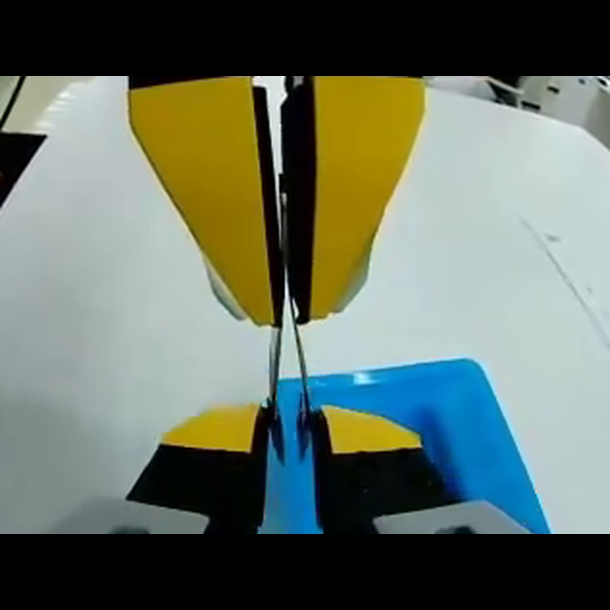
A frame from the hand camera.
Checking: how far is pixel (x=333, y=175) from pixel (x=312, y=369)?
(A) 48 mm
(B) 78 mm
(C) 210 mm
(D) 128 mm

C

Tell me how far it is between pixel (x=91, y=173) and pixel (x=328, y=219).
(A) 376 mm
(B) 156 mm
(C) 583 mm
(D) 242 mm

A

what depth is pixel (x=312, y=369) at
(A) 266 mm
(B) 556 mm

A

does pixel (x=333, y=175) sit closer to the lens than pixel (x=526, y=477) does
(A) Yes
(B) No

A

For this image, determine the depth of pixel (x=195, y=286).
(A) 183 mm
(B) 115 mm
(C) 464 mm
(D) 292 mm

D

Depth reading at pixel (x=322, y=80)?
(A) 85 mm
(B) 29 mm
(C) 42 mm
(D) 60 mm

D

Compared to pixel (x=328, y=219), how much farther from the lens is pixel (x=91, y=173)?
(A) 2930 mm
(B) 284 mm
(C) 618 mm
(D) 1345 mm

B

